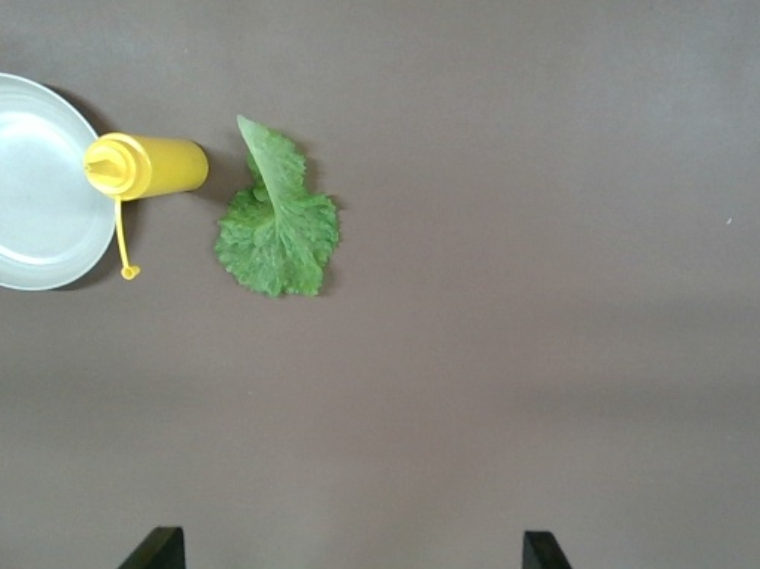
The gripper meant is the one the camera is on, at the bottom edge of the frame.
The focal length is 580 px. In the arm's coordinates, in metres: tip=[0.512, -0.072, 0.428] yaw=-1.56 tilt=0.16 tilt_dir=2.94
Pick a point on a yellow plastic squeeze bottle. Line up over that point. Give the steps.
Yellow plastic squeeze bottle: at (130, 167)
Where the gripper would land: (396, 278)
Gap right in the image ≈ -0.184 m
Gap up in the image ≈ 0.109 m
Image right, in the arm's axes = (cos(yaw), sin(yaw)) = (cos(-1.56), sin(-1.56)) = (0.011, -1.000)
Image up, in the arm's axes = (-sin(yaw), cos(yaw)) = (1.000, 0.011)
Move = gap right * image right + gap up * image up = -0.184 * (0.011, -1.000) + 0.109 * (1.000, 0.011) = (0.107, 0.185) m
Target = tip + move = (0.512, -0.072) + (0.107, 0.185) = (0.619, 0.113) m
Distance to move = sqrt(0.107^2 + 0.185^2) = 0.214 m
Already lined up (within 0.02 m)? 0.214 >= 0.02, so no
